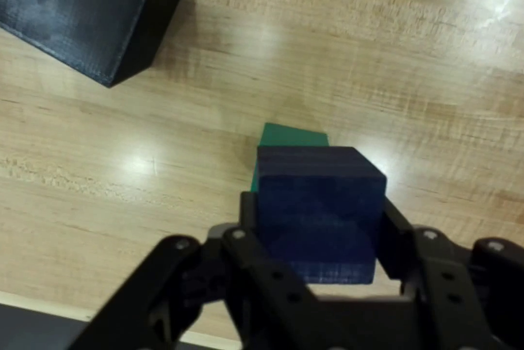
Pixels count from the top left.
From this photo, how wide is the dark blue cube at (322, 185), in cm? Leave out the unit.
4.9
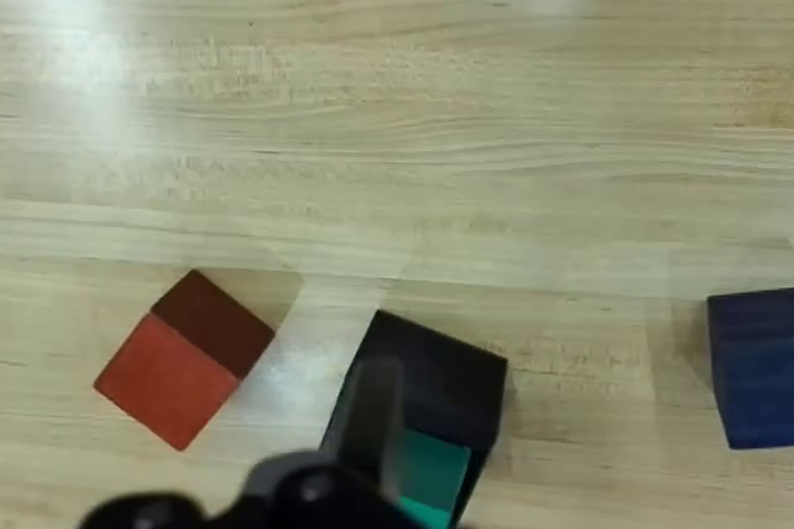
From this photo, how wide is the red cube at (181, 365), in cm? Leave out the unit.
6.8
